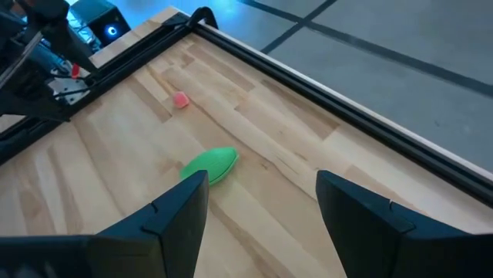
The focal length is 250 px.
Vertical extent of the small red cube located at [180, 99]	17 mm
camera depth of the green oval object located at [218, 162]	364 mm
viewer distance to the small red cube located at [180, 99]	489 mm
